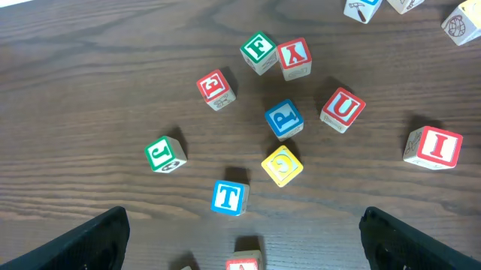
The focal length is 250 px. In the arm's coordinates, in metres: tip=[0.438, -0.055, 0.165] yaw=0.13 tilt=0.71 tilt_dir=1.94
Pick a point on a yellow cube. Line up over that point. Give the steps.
Yellow cube: pixel (282, 166)
Spot straight below the gripper: (272, 203)
Gap right in the image: about 0.013 m
Gap up in the image: about 0.037 m
Image right, in the arm's axes = (cos(yaw), sin(yaw)) = (cos(0.13), sin(0.13)) = (0.992, 0.130)
Image up, in the arm's axes = (-sin(yaw), cos(yaw)) = (-0.130, 0.992)
Move = gap right * image right + gap up * image up = 0.013 * (0.992, 0.130) + 0.037 * (-0.130, 0.992) = (0.008, 0.038) m
Target = tip + move = (0.438, -0.055) + (0.008, 0.038) = (0.446, -0.017) m
Distance to move = sqrt(0.008^2 + 0.038^2) = 0.039 m
Already lined up (within 0.02 m)? 0.039 >= 0.02, so no
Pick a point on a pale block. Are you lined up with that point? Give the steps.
Pale block: pixel (164, 152)
Spot straight below the gripper: (272, 203)
Gap right in the image: about -0.113 m
Gap up in the image: about 0.052 m
Image right, in the arm's axes = (cos(yaw), sin(yaw)) = (cos(0.13), sin(0.13)) = (0.992, 0.130)
Image up, in the arm's axes = (-sin(yaw), cos(yaw)) = (-0.130, 0.992)
Move = gap right * image right + gap up * image up = -0.113 * (0.992, 0.130) + 0.052 * (-0.130, 0.992) = (-0.119, 0.037) m
Target = tip + move = (0.438, -0.055) + (-0.119, 0.037) = (0.319, -0.018) m
Distance to move = sqrt((-0.119)^2 + 0.037^2) = 0.125 m
Lined up (within 0.02 m)? 0.125 >= 0.02, so no
